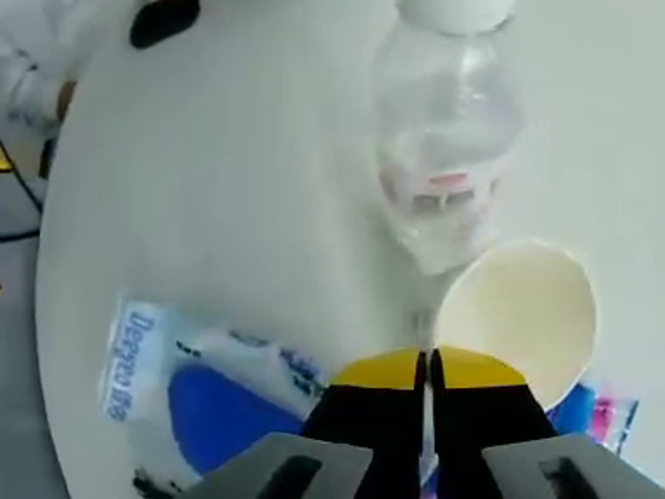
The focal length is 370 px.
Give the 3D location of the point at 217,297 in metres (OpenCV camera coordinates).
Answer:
(-0.078, 0.034, 0.239)

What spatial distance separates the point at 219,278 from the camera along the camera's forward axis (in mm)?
242

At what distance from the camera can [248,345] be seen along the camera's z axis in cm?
21.3

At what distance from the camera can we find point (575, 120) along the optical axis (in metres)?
0.226

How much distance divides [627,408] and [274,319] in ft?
0.758

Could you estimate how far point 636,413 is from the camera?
15.8 cm

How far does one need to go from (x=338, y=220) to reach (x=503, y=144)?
0.466ft

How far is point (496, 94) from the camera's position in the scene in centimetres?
9.3

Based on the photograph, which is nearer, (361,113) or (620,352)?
(620,352)

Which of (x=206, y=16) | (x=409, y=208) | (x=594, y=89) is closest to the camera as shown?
(x=409, y=208)

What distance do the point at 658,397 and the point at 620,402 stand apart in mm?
33

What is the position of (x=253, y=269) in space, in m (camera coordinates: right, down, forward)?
(-0.052, 0.014, 0.240)

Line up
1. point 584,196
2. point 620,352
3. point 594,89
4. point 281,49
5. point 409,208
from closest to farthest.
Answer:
point 409,208
point 620,352
point 584,196
point 594,89
point 281,49

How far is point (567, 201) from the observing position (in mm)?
210

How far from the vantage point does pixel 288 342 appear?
0.722ft

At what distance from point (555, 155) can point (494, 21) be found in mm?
194

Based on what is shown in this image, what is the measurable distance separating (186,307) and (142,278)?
48 mm

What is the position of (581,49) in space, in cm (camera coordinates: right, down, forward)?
(22.7, -18.4, 24.6)

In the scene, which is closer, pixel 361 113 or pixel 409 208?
pixel 409 208

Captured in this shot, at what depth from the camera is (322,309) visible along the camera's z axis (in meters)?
0.223

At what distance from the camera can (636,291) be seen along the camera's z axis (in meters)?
0.181

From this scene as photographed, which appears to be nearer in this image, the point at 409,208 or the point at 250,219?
the point at 409,208

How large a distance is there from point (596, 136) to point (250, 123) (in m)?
0.278
